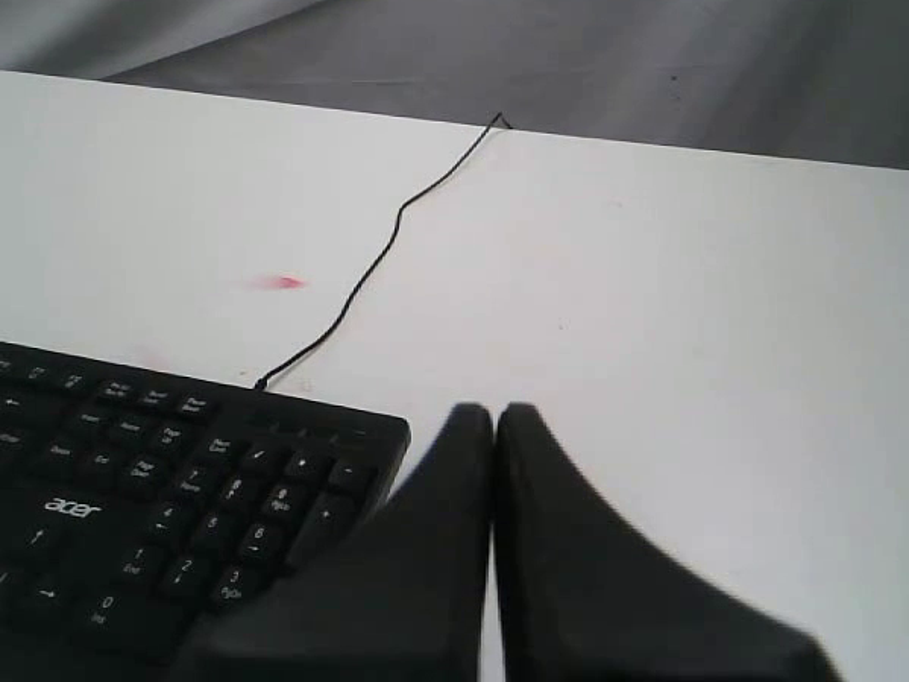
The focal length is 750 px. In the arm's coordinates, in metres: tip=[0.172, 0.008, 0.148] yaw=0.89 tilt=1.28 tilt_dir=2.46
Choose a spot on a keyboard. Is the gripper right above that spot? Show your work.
Keyboard: pixel (163, 495)
Where the gripper would land: below the picture
Gap right in the picture: about -0.120 m
Gap up in the picture: about 0.109 m
Picture right, in the arm's axes = (cos(yaw), sin(yaw)) = (cos(0.89), sin(0.89)) = (0.629, 0.777)
Picture up, in the arm's axes = (-sin(yaw), cos(yaw)) = (-0.777, 0.629)
Move = gap right * picture right + gap up * picture up = -0.120 * (0.629, 0.777) + 0.109 * (-0.777, 0.629) = (-0.160, -0.025) m
New position = tip + move = (0.172, 0.008) + (-0.160, -0.025) = (0.012, -0.017) m
Distance to move = sqrt((-0.160)^2 + (-0.025)^2) = 0.162 m
Lined up (within 0.02 m)? 0.162 >= 0.02, so no
